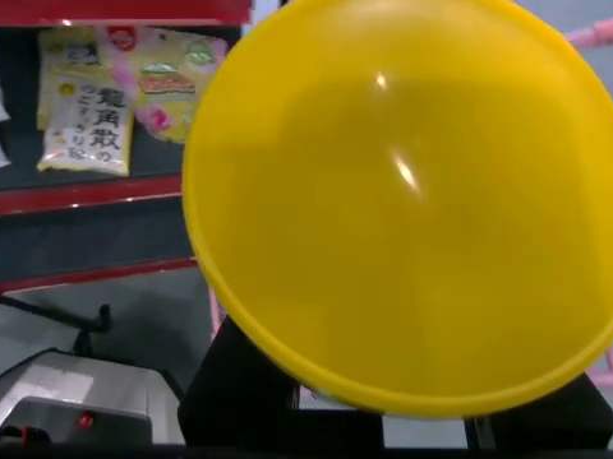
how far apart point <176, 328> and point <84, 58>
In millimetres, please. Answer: 694
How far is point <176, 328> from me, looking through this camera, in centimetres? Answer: 115.9
